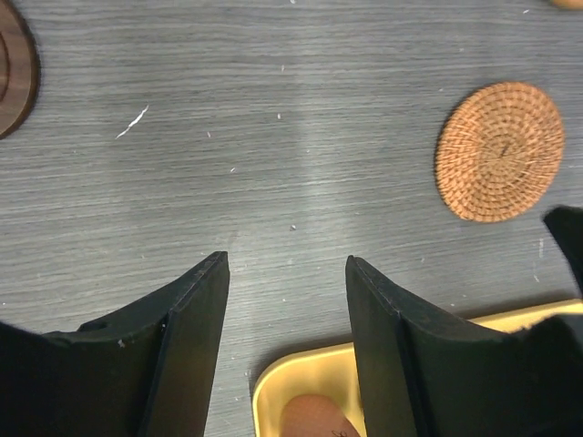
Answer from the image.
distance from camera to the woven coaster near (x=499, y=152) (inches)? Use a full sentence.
The woven coaster near (x=499, y=152) appears at a camera distance of 9.7 inches.
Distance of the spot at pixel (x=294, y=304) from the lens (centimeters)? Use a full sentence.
Along the camera's viewing axis, the spot at pixel (x=294, y=304) is 25.2 centimeters out.
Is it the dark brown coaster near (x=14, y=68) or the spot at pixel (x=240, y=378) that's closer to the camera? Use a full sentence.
For the dark brown coaster near (x=14, y=68) versus the spot at pixel (x=240, y=378), closer to the camera is the dark brown coaster near (x=14, y=68).
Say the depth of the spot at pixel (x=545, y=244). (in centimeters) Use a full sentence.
The camera is separated from the spot at pixel (x=545, y=244) by 28.5 centimeters.
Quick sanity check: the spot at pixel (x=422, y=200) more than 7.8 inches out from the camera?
yep
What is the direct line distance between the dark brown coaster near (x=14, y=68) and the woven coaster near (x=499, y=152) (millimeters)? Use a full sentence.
The straight-line distance between the dark brown coaster near (x=14, y=68) and the woven coaster near (x=499, y=152) is 294 millimeters.
